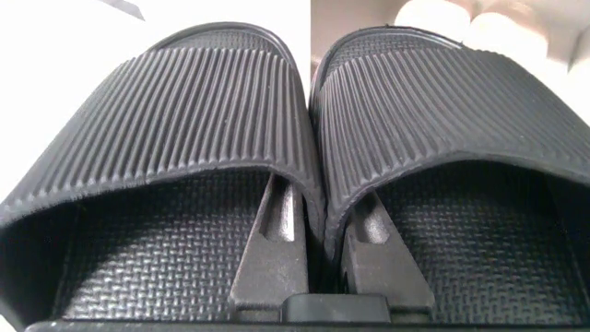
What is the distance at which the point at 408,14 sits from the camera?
0.41 meters

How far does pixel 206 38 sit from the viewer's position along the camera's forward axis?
0.14m

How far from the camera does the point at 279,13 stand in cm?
33.6

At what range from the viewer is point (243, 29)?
0.479ft

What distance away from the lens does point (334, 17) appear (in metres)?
0.48
